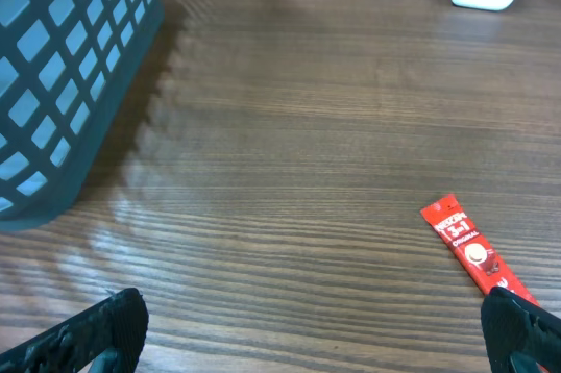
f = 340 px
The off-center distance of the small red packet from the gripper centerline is 13.2 cm to the right.
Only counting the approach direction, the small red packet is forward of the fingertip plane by 14.0 cm.
